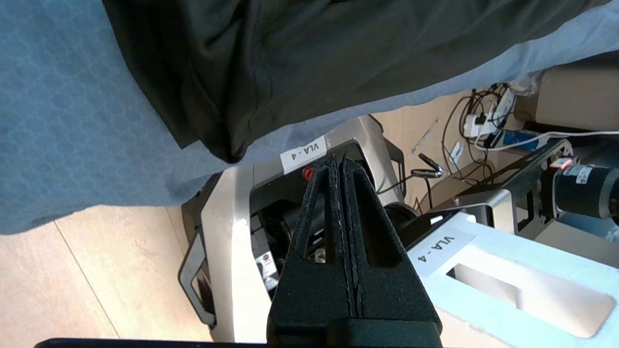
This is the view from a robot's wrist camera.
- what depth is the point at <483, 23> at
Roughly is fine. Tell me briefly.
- In this image, the depth of the point at <483, 23> is roughly 23 centimetres.
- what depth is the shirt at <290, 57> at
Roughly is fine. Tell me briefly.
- In this image, the depth of the shirt at <290, 57> is roughly 12 centimetres.
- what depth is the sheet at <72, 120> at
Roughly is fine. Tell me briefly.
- In this image, the depth of the sheet at <72, 120> is roughly 14 centimetres.
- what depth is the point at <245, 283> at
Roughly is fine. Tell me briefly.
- In this image, the depth of the point at <245, 283> is roughly 62 centimetres.
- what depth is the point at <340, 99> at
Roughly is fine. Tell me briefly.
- In this image, the depth of the point at <340, 99> is roughly 18 centimetres.
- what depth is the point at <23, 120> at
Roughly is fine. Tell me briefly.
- In this image, the depth of the point at <23, 120> is roughly 13 centimetres.
